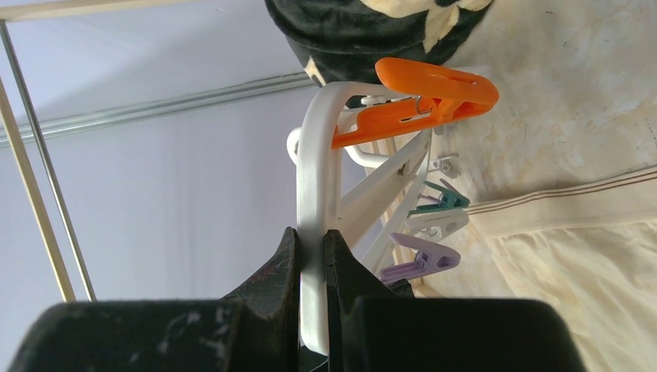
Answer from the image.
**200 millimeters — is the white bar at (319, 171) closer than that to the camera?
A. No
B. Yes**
B.

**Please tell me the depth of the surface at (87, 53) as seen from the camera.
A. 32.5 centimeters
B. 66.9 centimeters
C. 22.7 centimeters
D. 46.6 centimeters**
B.

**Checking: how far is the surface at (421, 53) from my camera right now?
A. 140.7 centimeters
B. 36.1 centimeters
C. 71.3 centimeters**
B.

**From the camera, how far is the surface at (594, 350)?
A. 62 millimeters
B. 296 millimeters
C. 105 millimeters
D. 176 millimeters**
B.

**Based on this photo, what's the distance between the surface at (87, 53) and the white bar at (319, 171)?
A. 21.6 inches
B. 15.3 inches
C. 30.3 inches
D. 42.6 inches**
C.

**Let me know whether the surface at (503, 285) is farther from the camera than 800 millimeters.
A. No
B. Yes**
A.

